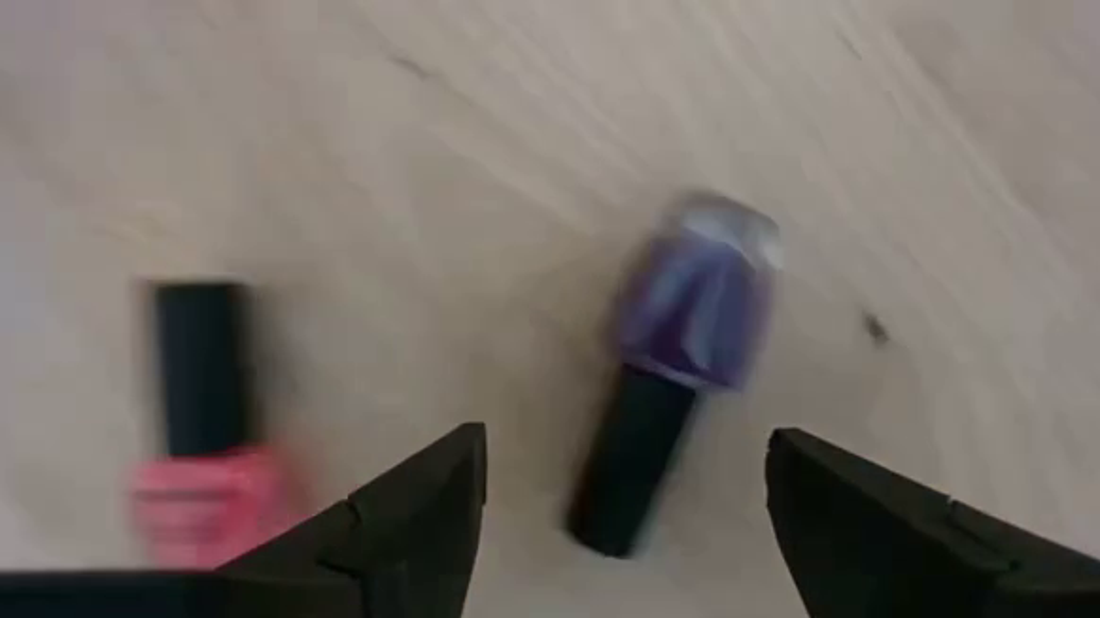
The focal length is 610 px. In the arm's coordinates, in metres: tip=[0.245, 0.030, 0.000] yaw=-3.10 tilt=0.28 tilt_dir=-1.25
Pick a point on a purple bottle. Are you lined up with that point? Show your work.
Purple bottle: pixel (664, 386)
Spot straight below the gripper: (620, 447)
Error right in the picture ≈ 0.006 m
Error up in the picture ≈ 0.012 m
Picture right, in the arm's axes = (cos(yaw), sin(yaw)) = (cos(-3.10), sin(-3.10)) = (-0.999, -0.042)
Picture up, in the arm's axes = (-sin(yaw), cos(yaw)) = (0.042, -0.999)
Move = error right · picture right + error up · picture up = 0.006 · (-0.999, -0.042) + 0.012 · (0.042, -0.999) = (-0.005, -0.012) m
New position = tip + move = (0.245, 0.030) + (-0.005, -0.012) = (0.240, 0.018) m
Distance to move = √((-0.005)² + (-0.012)²) = 0.013 m
Lined up (within 0.02 m)? 0.013 < 0.02, so yes
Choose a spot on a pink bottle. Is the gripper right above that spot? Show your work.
Pink bottle: pixel (195, 445)
Spot straight below the gripper: (620, 447)
Error right in the picture ≈ -0.074 m
Error up in the picture ≈ 0.002 m
Picture right, in the arm's axes = (cos(yaw), sin(yaw)) = (cos(-3.10), sin(-3.10)) = (-0.999, -0.042)
Picture up, in the arm's axes = (-sin(yaw), cos(yaw)) = (0.042, -0.999)
Move = error right · picture right + error up · picture up = -0.074 · (-0.999, -0.042) + 0.002 · (0.042, -0.999) = (0.074, 0.001) m
New position = tip + move = (0.245, 0.030) + (0.074, 0.001) = (0.319, 0.031) m
Distance to move = √(0.074² + 0.001²) = 0.074 m
Lined up (within 0.02 m)? 0.074 ≥ 0.02, so no
